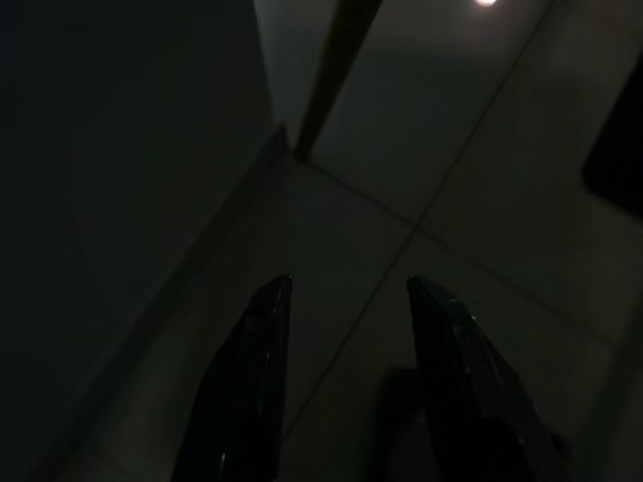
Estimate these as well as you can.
Looking at this photo, what's the depth of the spot at [257, 399]? No need to be exact. Don't use digits.
Answer:
seventy millimetres
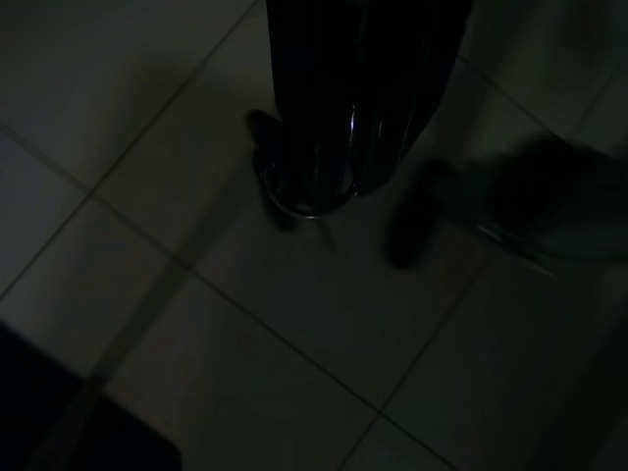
Looking at this photo, what's the depth of the spot at [306, 355]? No need to be exact. Don't use digits.
Answer:
six hundred forty-six millimetres
